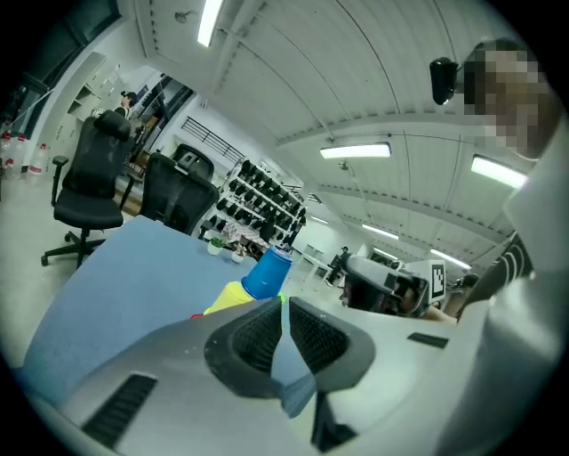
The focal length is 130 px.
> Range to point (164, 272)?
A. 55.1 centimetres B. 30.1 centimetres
B. 30.1 centimetres
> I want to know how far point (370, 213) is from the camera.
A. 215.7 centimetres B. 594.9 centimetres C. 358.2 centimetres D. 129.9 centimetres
C. 358.2 centimetres
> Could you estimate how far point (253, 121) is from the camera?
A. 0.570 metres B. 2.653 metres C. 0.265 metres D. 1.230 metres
B. 2.653 metres
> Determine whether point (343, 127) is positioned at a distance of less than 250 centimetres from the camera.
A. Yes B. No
A. Yes
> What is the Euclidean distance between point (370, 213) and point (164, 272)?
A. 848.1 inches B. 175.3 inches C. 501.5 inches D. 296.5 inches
B. 175.3 inches
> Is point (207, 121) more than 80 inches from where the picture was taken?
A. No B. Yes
B. Yes
